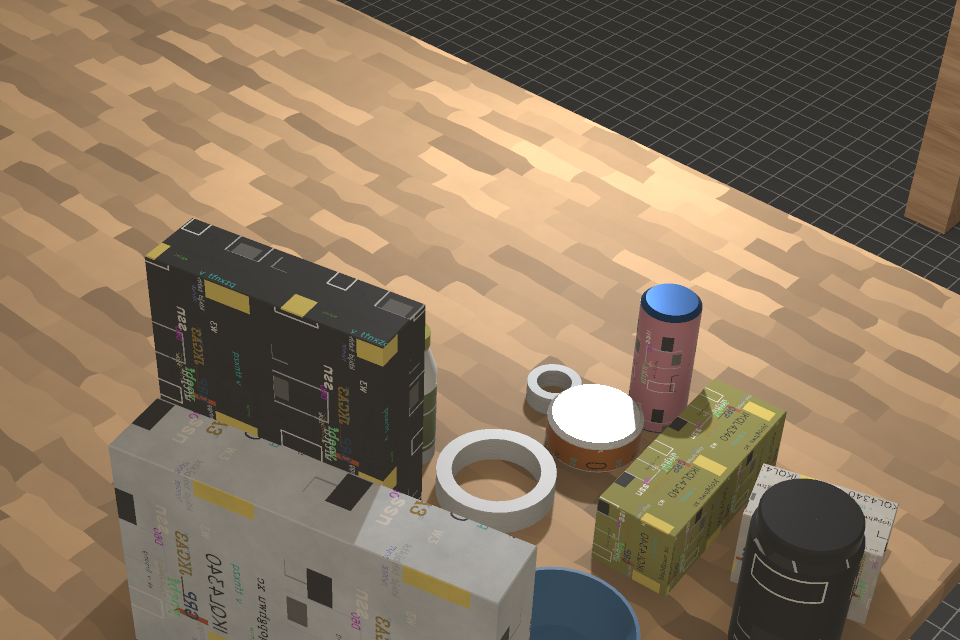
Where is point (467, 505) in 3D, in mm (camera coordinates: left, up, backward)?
(10, -153, -1321)

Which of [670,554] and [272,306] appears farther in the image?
[670,554]

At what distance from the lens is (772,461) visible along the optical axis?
138.6 cm

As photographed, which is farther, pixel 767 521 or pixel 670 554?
pixel 670 554

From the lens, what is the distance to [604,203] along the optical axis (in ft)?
5.641

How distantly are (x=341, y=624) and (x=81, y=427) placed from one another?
42.8 centimetres

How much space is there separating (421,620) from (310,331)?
0.687ft

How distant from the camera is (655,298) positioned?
1370mm

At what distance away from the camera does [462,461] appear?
1.385 meters

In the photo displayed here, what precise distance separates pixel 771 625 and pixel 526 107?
854mm

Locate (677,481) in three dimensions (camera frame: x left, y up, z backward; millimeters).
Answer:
(-159, -130, -1288)

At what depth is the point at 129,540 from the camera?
115.3 cm

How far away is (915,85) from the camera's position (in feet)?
10.372

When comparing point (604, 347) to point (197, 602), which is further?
point (604, 347)

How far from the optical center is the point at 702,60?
320.8 cm

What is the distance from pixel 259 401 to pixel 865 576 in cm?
48.4

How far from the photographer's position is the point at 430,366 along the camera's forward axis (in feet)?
4.379

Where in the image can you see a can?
(665, 353)
